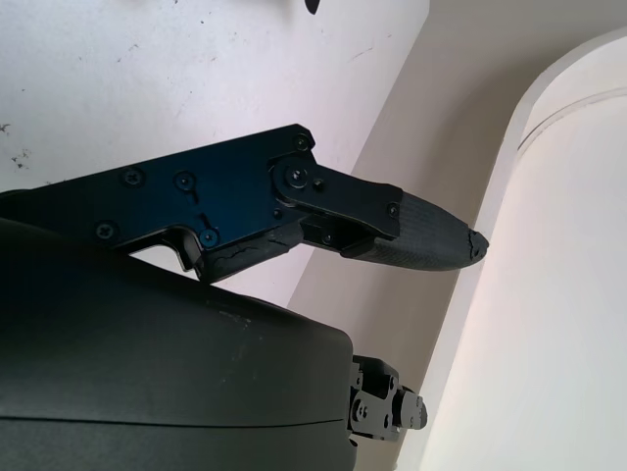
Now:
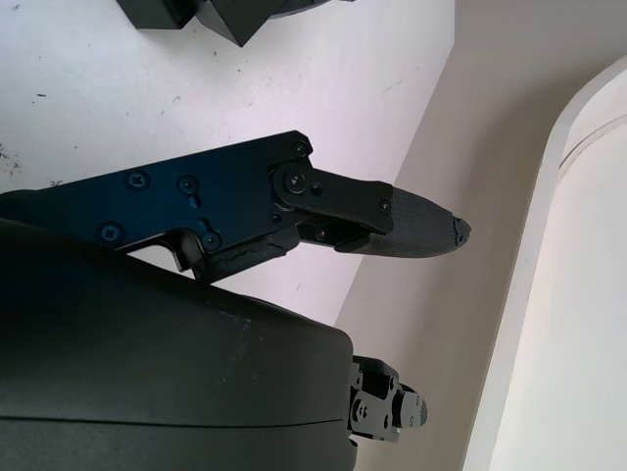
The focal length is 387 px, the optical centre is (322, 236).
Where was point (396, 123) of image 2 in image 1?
[365, 91]
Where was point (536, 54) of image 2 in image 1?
[507, 31]
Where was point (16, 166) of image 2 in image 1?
out of view
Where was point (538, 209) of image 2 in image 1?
[496, 185]
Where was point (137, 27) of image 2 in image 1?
out of view
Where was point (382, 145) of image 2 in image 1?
[350, 113]
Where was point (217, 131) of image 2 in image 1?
[178, 85]
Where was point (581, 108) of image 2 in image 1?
[544, 89]
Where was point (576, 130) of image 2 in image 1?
[538, 110]
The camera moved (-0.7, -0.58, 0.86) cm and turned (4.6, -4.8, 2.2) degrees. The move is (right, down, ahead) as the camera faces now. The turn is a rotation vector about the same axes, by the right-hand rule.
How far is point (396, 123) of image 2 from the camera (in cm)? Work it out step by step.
In image 1: (365, 91)
Lens distortion: small
With the camera's turn undone = (365, 91) rotated by (-4.6, 4.8, -2.2) degrees = (392, 122)
Parallax in x = 392 − 396 = -4 px, too small to triangulate
Estimated depth ≈ 73.6 cm
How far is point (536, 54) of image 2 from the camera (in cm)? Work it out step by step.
In image 1: (507, 31)
Lens distortion: small
With the camera's turn undone = (507, 31) rotated by (-4.6, 4.8, -2.2) degrees = (533, 54)
Parallax in x = 533 − 536 = -3 px, too small to triangulate
Estimated depth ≈ 113.3 cm
